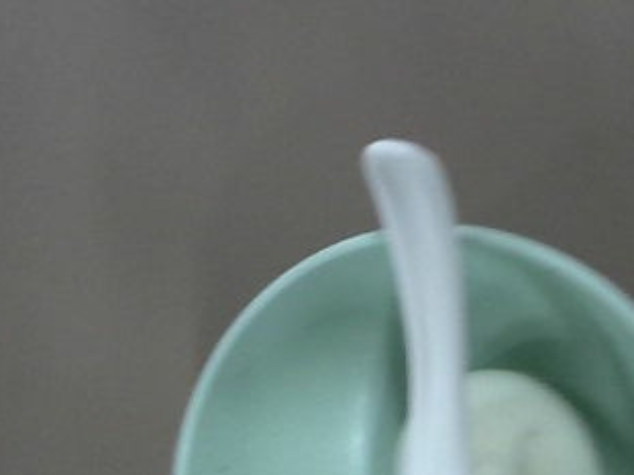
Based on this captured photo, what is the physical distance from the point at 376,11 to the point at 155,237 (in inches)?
4.06

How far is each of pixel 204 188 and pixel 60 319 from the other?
0.227 feet

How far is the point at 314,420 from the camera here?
25.8 centimetres

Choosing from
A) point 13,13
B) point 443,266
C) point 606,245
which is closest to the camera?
point 443,266

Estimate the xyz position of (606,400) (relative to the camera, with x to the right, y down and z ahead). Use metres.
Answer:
(0.073, 0.041, 0.238)

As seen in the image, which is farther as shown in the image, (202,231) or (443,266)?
(202,231)

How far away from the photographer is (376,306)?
246 millimetres

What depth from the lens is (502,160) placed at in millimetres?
269

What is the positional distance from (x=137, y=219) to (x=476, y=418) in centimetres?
13.1

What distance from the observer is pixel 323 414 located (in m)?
0.259

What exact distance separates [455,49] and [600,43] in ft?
0.139

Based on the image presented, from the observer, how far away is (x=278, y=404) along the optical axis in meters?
0.250

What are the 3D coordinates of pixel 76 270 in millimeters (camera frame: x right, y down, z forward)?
(-81, 10, 326)

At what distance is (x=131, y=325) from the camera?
317mm

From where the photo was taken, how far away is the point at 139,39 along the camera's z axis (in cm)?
31.8

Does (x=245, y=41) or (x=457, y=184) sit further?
(x=245, y=41)

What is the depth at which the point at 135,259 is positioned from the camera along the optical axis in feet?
1.040

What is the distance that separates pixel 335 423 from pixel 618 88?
12.1 cm

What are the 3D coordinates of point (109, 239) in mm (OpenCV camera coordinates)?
(-69, 0, 321)

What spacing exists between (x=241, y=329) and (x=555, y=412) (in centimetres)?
8.5

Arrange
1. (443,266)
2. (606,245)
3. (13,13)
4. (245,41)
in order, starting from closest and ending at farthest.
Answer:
1. (443,266)
2. (606,245)
3. (245,41)
4. (13,13)

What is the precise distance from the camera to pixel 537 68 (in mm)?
265

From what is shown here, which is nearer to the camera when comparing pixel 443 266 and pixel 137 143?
pixel 443 266
